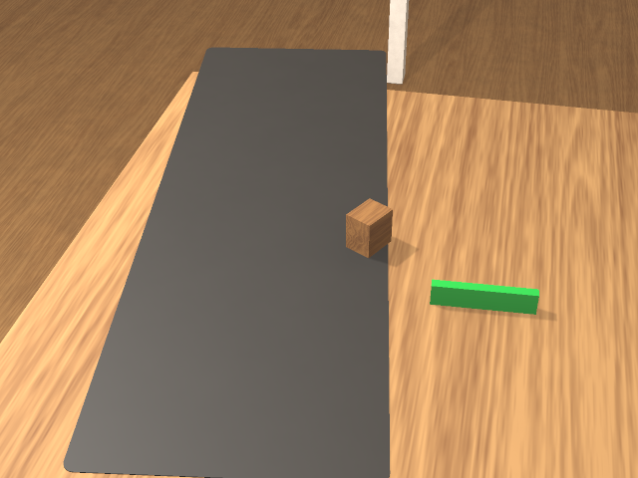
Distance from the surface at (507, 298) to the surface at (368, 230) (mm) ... 136 mm
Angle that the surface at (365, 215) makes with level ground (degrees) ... 0 deg
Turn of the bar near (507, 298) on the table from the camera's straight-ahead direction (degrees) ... 81 deg
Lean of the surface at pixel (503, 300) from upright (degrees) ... 0 deg
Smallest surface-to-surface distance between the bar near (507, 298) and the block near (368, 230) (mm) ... 74 mm
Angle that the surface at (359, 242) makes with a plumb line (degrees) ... 0 deg
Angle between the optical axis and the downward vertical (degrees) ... 53 deg
